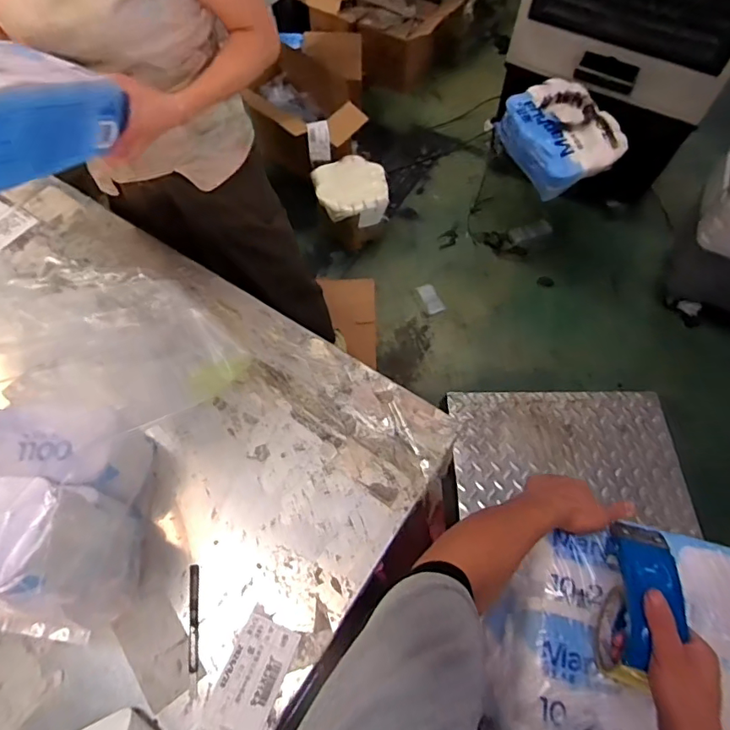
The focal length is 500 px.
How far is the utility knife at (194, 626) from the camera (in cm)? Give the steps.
Edges: (194, 563), (193, 674)
Real span parallel to the image plane ~ 14.8 cm
Span in the image = sqrt((194 - 193)**2 + (674 - 563)**2) = 111 px
Distance from the camera = focal length * real span / span in the image = 500 * 14.8 / 111 = 66.7 cm
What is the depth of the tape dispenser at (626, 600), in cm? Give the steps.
Edges: (657, 530), (633, 687)
Real span parallel to the image plane ~ 17.2 cm
Span in the image = sqrt((657 - 633)**2 + (687 - 530)**2) = 159 px
Distance from the camera = focal length * real span / span in the image = 500 * 17.2 / 159 = 54.1 cm
